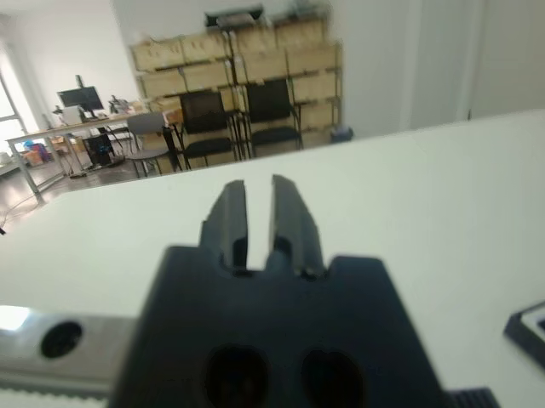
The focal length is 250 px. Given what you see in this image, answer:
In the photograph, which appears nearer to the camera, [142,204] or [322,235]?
[322,235]

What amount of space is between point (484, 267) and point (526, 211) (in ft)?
0.46

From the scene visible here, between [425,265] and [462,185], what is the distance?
0.691ft

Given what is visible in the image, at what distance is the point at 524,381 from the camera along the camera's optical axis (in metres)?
0.15

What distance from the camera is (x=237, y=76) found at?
265.7cm

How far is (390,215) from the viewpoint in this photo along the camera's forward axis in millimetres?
333

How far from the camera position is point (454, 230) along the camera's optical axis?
0.28 meters

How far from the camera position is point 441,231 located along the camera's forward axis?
11.35 inches

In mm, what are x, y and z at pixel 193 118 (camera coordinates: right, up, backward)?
(-611, 831, -2403)

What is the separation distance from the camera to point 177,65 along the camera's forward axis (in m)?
2.64

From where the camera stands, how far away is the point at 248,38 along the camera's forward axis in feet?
8.69

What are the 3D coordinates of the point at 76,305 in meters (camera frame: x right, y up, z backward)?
(-0.199, -0.111, -0.274)

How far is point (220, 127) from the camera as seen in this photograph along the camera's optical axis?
96.76 inches

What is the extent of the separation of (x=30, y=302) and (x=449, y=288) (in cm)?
44.2

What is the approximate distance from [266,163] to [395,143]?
31.5 cm

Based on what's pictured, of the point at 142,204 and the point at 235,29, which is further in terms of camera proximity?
the point at 235,29

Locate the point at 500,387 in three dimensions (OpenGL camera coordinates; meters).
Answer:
(0.150, -0.113, -0.147)

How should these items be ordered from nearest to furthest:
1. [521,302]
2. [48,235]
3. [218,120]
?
[521,302] → [48,235] → [218,120]

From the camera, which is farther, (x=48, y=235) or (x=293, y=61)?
(x=293, y=61)

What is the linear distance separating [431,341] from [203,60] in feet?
9.92

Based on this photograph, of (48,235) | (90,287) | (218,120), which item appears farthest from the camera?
(218,120)

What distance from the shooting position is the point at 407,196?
36.8 centimetres

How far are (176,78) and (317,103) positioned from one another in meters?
1.54
